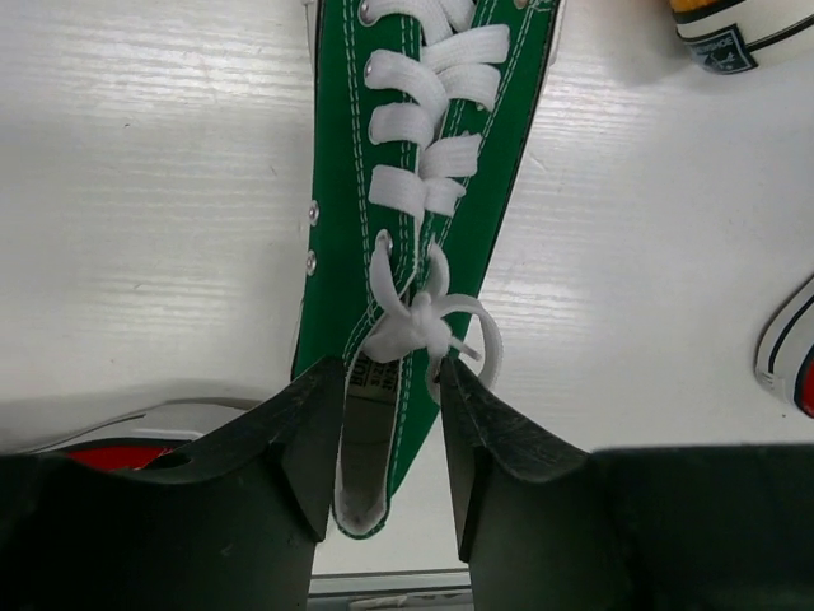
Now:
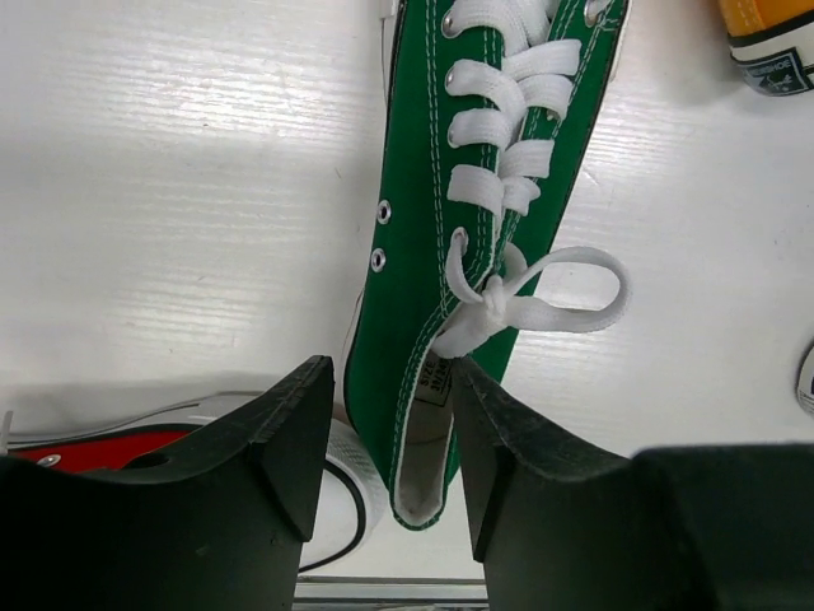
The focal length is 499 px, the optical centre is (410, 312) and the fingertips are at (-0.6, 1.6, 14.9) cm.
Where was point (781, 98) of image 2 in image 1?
[727, 76]
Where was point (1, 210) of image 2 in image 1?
out of view
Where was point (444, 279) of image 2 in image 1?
[369, 285]
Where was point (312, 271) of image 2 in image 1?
[252, 273]
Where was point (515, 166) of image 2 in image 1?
[437, 166]
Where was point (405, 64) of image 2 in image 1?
[326, 54]
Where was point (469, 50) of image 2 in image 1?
[387, 39]
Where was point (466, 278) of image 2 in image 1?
[392, 281]
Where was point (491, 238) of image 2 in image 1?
[414, 243]
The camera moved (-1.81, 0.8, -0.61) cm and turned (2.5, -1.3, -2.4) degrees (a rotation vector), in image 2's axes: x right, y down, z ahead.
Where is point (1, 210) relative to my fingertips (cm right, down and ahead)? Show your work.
In image 1: out of view, so can't triangulate
Depth: about 19.9 cm
Right of the camera: about -16.5 cm
Down from the camera: about -4.1 cm
From the fingertips = (right, down, depth) - fingertips = (-16.5, -4.1, 19.9) - (-0.6, 1.6, 14.9) = (-15.9, -5.7, 5.0) cm
Between the fingers? no
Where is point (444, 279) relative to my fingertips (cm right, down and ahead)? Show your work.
In image 1: (369, 285)
Lens distortion: small
Without the rotation = (369, 285) rotated by (-2.5, 1.3, 2.4) degrees = (381, 305)
Shift in x = 381 - 444 = -63 px
Pixels from centre = 381 - 410 = -29 px
Depth = (focal length * move right - pixels from centre * move ahead) / shift = (499 * (-1.81) - (-29) * (-0.61)) / (-63) = (-903.19 - 17.69) / (-63) = -920.88 / (-63) = 14.6 cm
Right of the camera = (x - centre x) * depth / focal length = (444 - 410) * 14.6 / 499 = 1.0 cm
Down from the camera = (y - centre y) * depth / focal length = (279 - 312) * 14.6 / 499 = -1.0 cm
From the fingertips = (right, down, depth) - fingertips = (1.0, -1.0, 14.6) - (-0.6, 1.6, 14.9) = (1.6, -2.6, -0.3) cm
Between the fingers? no
